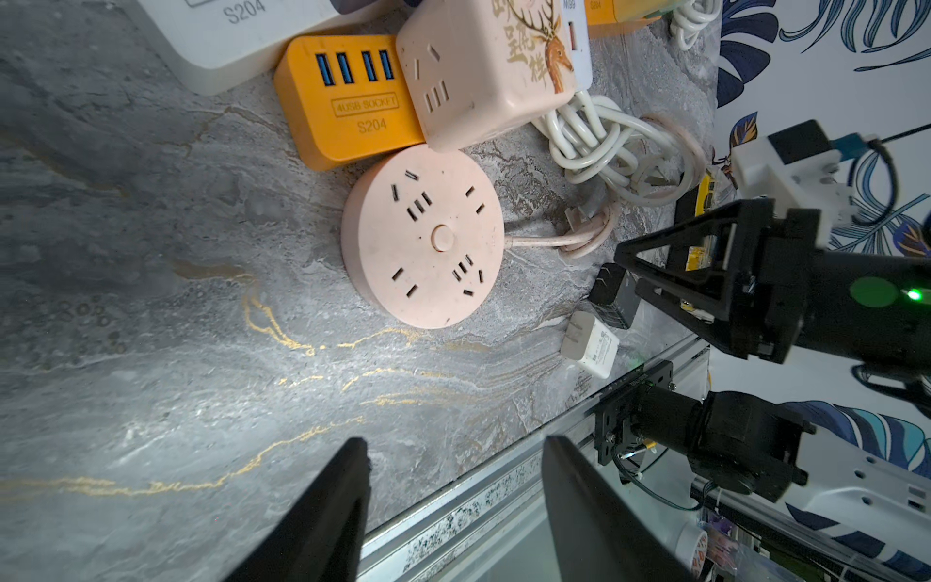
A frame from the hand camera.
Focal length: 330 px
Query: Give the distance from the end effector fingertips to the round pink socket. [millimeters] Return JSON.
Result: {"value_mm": 118}
